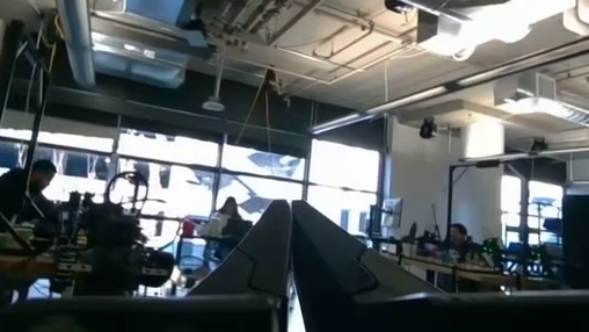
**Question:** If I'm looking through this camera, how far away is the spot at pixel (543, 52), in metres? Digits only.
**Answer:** 3.480

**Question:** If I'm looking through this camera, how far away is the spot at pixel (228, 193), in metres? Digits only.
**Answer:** 5.295

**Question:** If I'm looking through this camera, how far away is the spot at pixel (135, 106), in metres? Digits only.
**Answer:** 5.024

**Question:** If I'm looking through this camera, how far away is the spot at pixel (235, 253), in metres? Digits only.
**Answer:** 0.072

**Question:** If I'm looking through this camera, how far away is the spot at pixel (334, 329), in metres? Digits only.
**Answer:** 0.071

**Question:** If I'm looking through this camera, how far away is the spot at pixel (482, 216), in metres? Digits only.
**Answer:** 4.977

